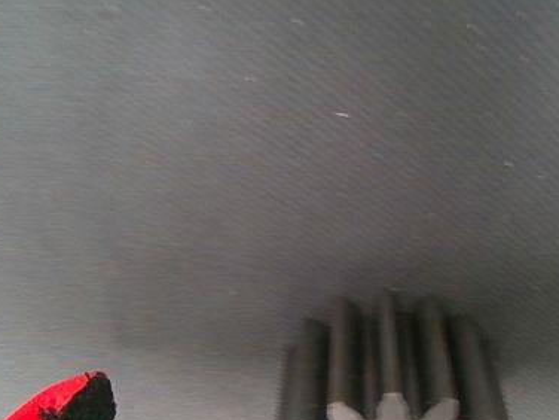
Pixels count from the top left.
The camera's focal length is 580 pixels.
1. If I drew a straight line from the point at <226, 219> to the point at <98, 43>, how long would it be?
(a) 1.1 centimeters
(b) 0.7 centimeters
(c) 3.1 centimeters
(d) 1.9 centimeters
c
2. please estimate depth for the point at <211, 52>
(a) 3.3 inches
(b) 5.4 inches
a
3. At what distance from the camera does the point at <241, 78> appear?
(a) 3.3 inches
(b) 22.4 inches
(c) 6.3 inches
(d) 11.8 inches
a
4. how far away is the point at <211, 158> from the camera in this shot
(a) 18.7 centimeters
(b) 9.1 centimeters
b
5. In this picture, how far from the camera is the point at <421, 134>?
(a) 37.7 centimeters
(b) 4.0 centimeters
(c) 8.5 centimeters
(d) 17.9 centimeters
c
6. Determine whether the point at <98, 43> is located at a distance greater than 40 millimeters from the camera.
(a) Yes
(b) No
a
